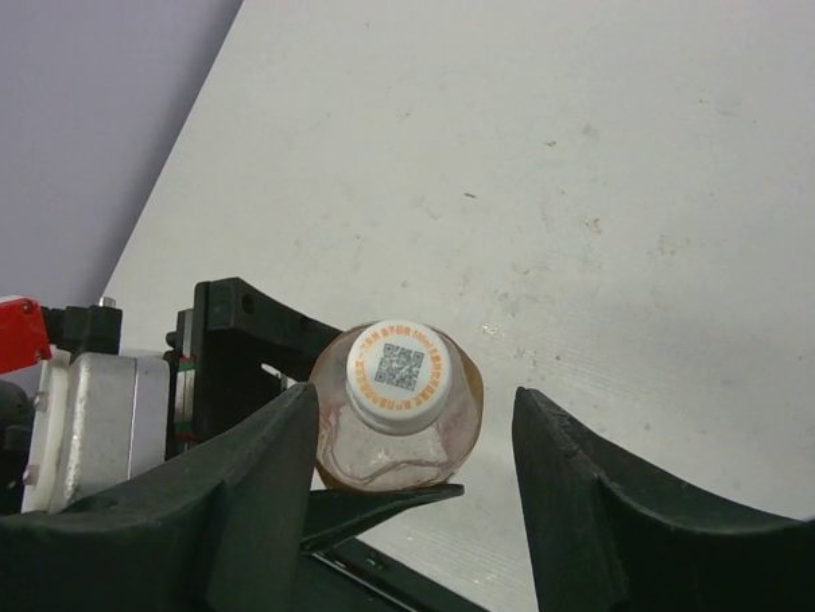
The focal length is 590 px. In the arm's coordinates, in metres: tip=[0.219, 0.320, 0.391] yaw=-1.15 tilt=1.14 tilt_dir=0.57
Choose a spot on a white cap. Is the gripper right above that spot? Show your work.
White cap: at (398, 367)
Where the gripper would land: (425, 399)
Error right in the picture: about -0.007 m
Error up in the picture: about 0.009 m
Picture right, in the arm's axes = (cos(yaw), sin(yaw)) = (cos(-1.15), sin(-1.15)) = (0.408, -0.913)
Picture up, in the arm's axes = (-sin(yaw), cos(yaw)) = (0.913, 0.408)
Move = error right * picture right + error up * picture up = -0.007 * (0.408, -0.913) + 0.009 * (0.913, 0.408) = (0.005, 0.010) m
Goal = tip + move = (0.219, 0.320) + (0.005, 0.010) = (0.224, 0.330) m
Distance to move = sqrt(0.005^2 + 0.010^2) = 0.011 m
Lined up (within 0.02 m)? 0.011 < 0.02, so yes
